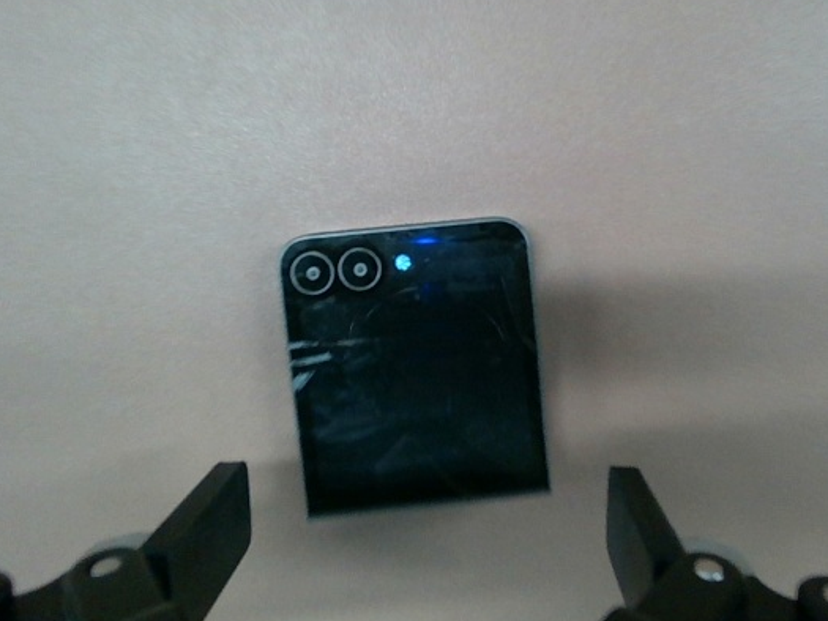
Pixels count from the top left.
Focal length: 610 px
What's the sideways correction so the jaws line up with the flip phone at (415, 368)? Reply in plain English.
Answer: 0.7 cm left to line up with the flip phone at (415, 368).
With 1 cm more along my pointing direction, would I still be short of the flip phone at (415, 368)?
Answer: Yes
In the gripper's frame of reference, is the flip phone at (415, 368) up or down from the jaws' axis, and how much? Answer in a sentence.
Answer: The flip phone at (415, 368) is 2.5 cm up.
